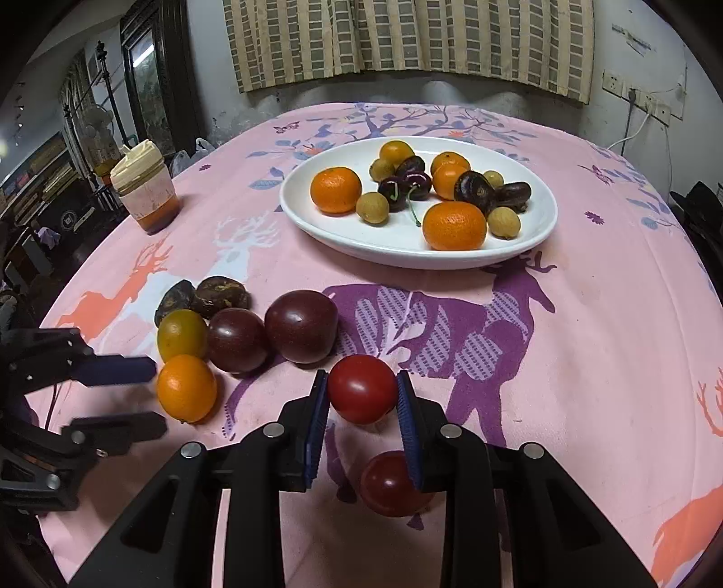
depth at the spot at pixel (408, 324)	6.4 in
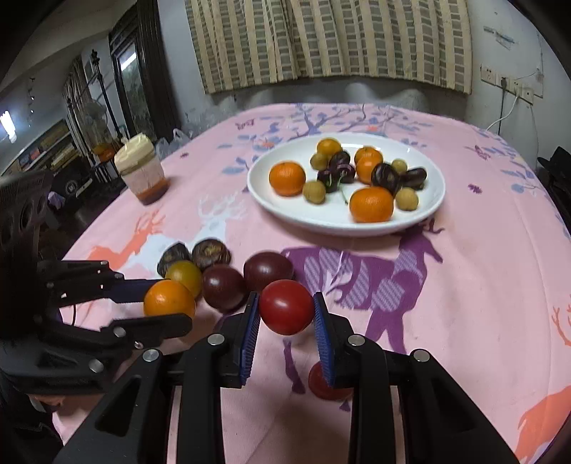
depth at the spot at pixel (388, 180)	8.9 in
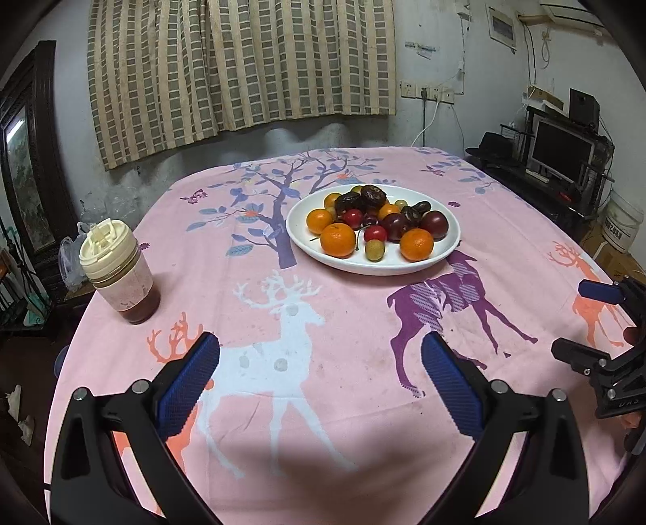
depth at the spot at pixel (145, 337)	9.4 in
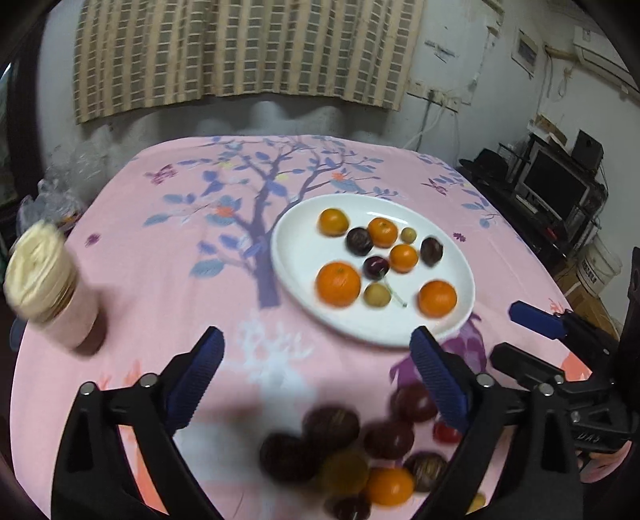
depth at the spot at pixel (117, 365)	6.3 in
